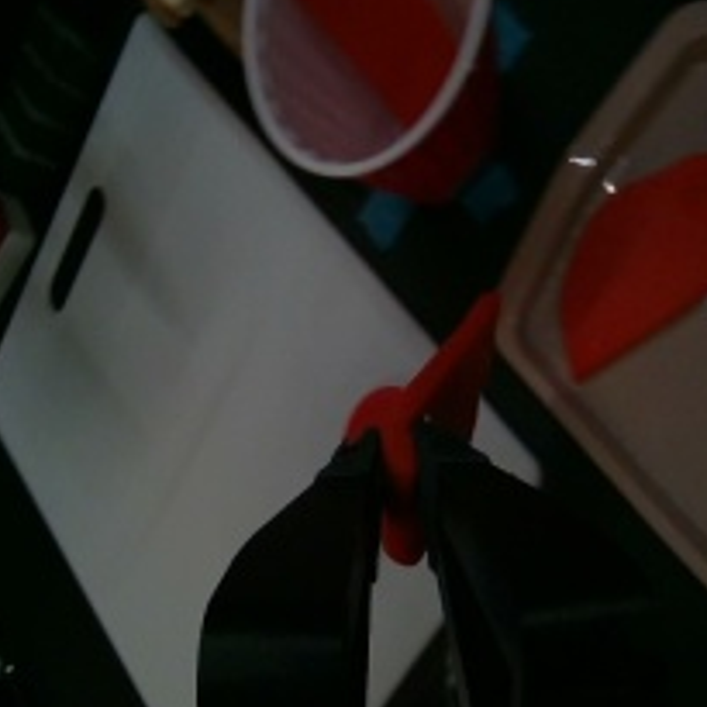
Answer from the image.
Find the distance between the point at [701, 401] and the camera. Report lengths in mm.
238 mm
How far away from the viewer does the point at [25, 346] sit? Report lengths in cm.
43.4 cm
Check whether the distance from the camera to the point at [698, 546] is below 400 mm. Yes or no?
yes
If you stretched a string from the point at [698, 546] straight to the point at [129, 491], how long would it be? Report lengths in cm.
34.4 cm
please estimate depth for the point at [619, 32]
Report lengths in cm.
26.4 cm
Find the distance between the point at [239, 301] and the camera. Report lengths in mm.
349 mm
